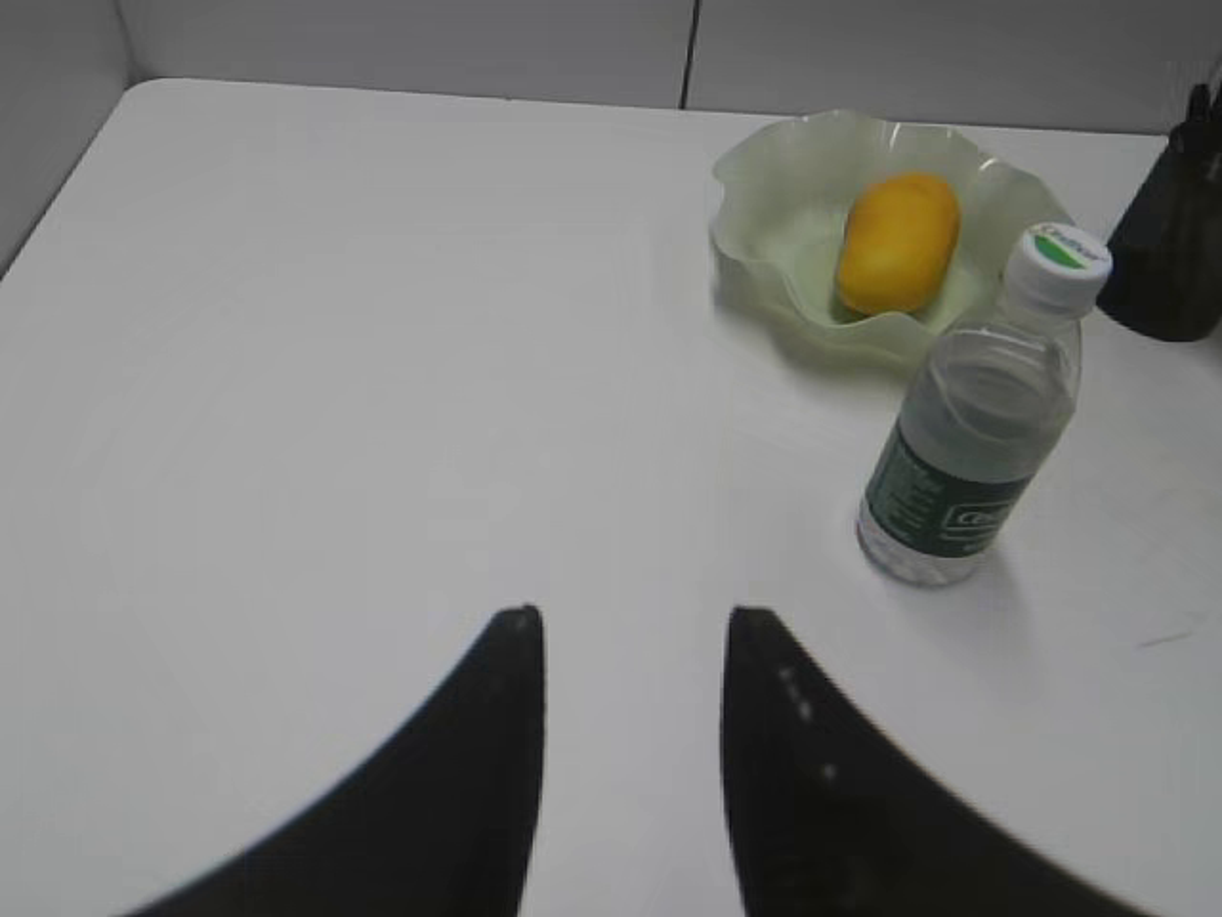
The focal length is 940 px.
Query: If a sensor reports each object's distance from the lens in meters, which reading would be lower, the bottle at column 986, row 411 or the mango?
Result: the bottle
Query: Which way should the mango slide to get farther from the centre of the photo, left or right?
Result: right
